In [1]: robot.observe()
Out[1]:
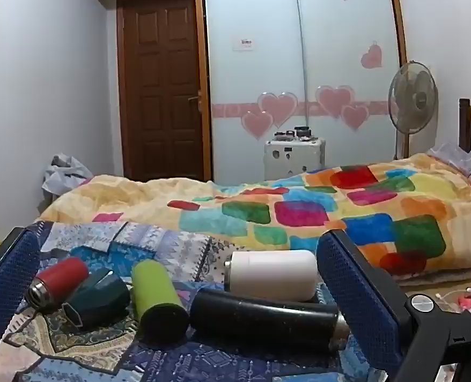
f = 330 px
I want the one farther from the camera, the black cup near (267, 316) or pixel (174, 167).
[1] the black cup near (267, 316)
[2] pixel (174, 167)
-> 2
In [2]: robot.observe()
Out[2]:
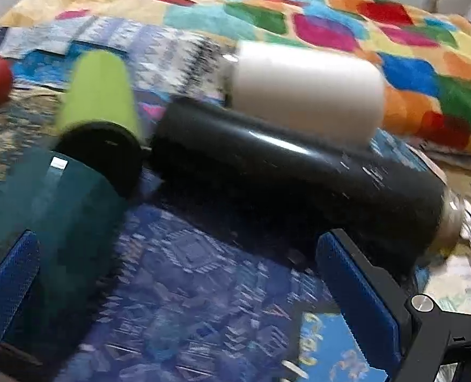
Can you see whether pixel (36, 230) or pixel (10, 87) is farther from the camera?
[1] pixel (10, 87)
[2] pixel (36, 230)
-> 1
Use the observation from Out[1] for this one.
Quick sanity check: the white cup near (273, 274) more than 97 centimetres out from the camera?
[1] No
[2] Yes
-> 1
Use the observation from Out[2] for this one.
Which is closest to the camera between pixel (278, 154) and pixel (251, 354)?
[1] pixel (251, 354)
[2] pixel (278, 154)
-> 1
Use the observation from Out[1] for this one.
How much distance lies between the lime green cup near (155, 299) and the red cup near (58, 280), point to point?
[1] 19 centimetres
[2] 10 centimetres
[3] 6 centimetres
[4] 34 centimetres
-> 1
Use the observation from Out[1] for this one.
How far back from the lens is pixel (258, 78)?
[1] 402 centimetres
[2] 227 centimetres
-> 2
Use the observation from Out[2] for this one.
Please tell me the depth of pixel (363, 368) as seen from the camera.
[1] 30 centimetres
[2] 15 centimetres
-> 2
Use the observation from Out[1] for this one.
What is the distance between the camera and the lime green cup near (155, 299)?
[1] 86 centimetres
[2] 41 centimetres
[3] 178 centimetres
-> 2
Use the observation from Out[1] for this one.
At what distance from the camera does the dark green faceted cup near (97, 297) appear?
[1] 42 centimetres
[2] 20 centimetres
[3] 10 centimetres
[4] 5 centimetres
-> 1
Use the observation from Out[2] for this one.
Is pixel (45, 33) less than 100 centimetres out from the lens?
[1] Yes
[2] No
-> 1
